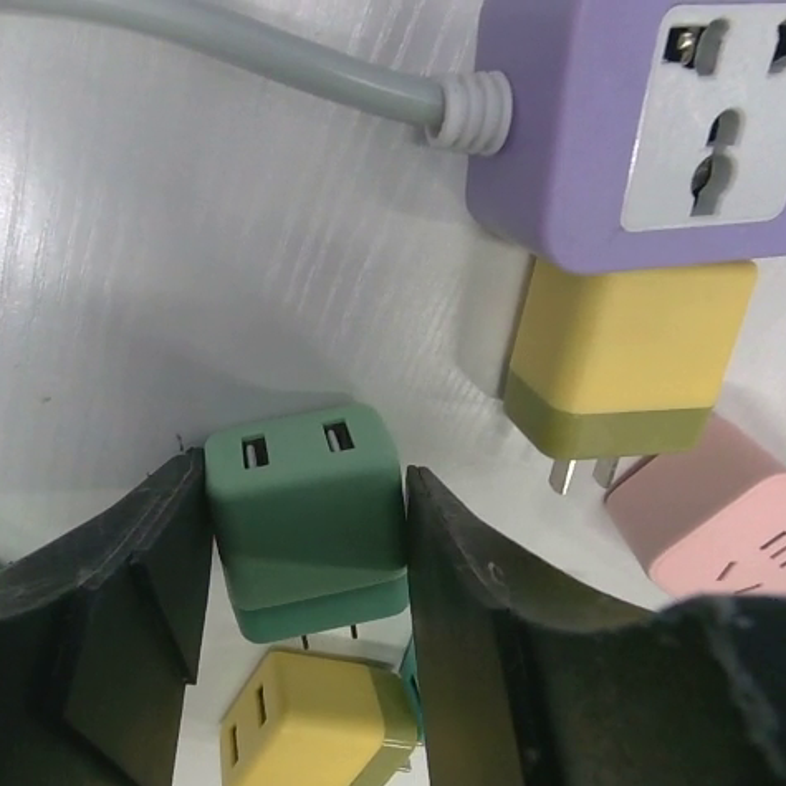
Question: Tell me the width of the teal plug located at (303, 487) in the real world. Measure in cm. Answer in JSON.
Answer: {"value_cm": 3.8}

